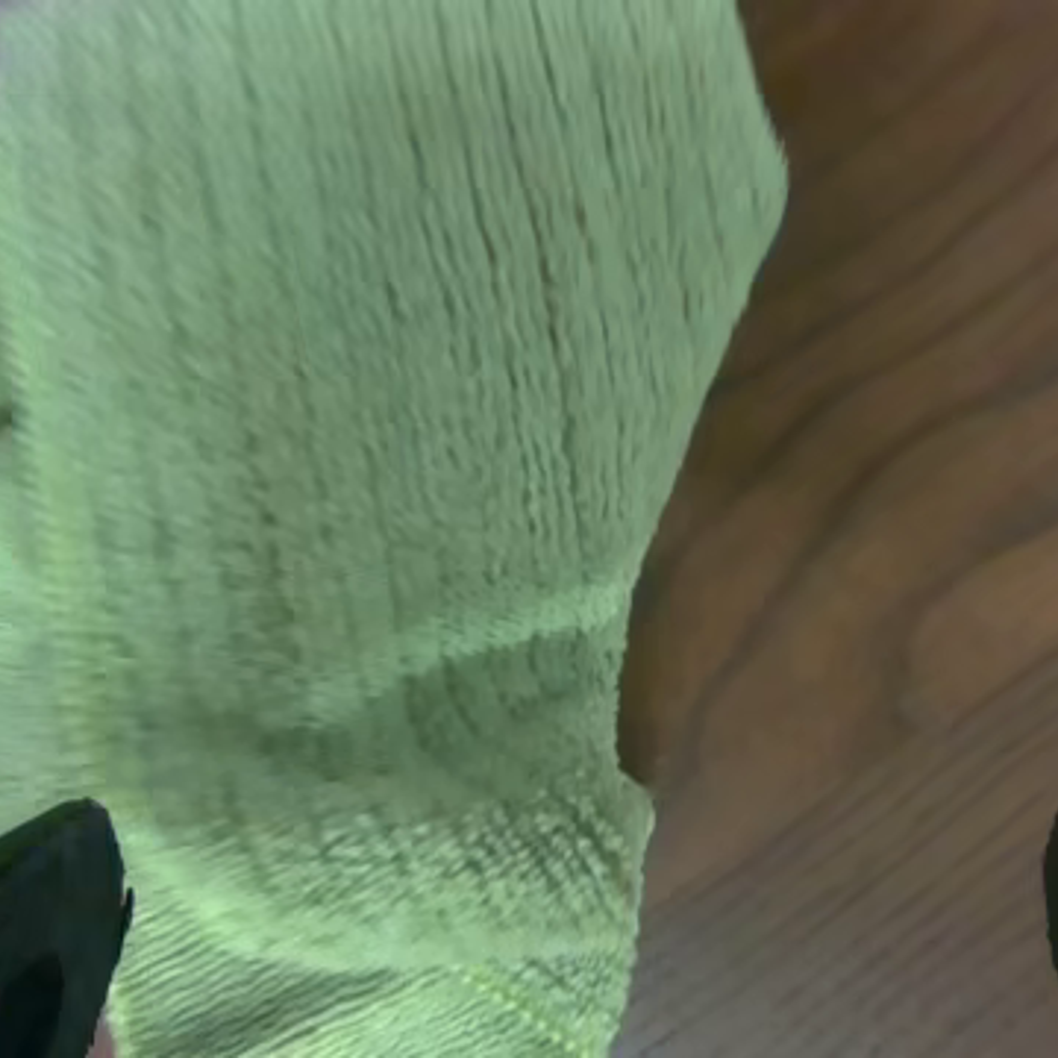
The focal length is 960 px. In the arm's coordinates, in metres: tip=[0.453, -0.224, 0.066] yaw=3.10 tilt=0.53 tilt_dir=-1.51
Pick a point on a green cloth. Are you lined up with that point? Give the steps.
Green cloth: pixel (168, 401)
Where the gripper would land: (582, 803)
Gap right in the image ≈ -0.056 m
Gap up in the image ≈ 0.054 m
Image right, in the arm's axes = (cos(yaw), sin(yaw)) = (cos(3.10), sin(3.10)) = (-0.999, 0.042)
Image up, in the arm's axes = (-sin(yaw), cos(yaw)) = (-0.042, -0.999)
Move = gap right * image right + gap up * image up = -0.056 * (-0.999, 0.042) + 0.054 * (-0.042, -0.999) = (0.054, -0.056) m
Goal = tip + move = (0.453, -0.224) + (0.054, -0.056) = (0.507, -0.280) m
Length of the move = sqrt(0.054^2 + (-0.056)^2) = 0.078 m
Lined up (within 0.02 m)? 0.078 >= 0.02, so no
